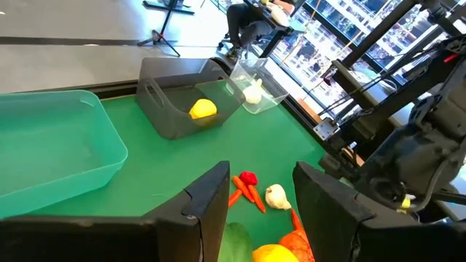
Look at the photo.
the yellow lemon located at (204, 108) left-right offset relative to the gripper - left: 7.1 cm
fingertip distance (the red pepper located at (248, 177)) - 34.6 cm
fingers to the yellow lemon located at (204, 108) forward along the gripper's pointing direction - 35.6 cm
